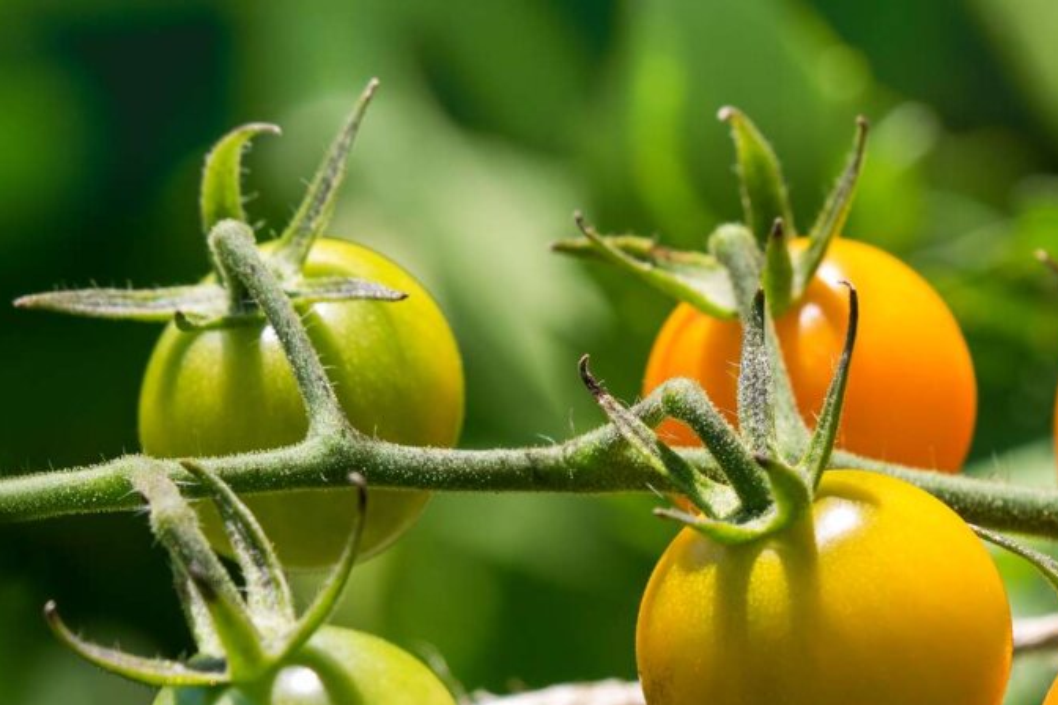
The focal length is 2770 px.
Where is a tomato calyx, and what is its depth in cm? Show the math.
Location: (222, 214)
Edges: (22, 309), (375, 92)
Size in pixels = √((375 − 22)² + (309 − 92)²) = 414 px
Real size ≈ 3.1 cm
Distance from the camera = focal length × real size / size in pixels = 2770 × 3.1 / 414 = 20.7 cm
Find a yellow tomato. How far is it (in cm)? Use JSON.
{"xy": [827, 652], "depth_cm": 19.0}
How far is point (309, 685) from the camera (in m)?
0.188
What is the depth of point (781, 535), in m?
0.191
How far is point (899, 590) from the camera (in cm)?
19.1
